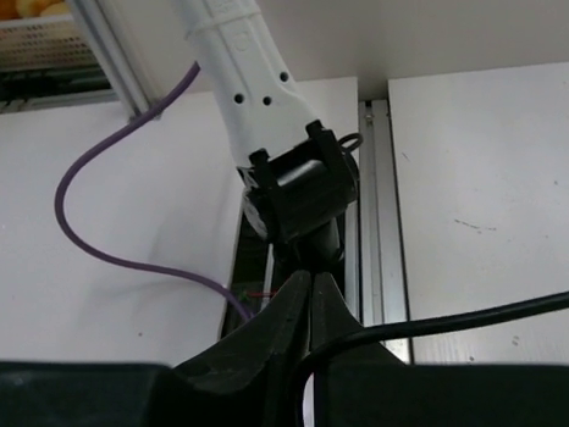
Give me the depth of the spot at (269,187).
34.3 cm
In this image, which is closer: the spot at (275,310) or the spot at (184,336)?
the spot at (275,310)
What is the distance between the camera and the spot at (467,272)?
42.4 cm
Tell me: the spot at (271,277) or the spot at (309,298), which is nearer the camera?
the spot at (309,298)
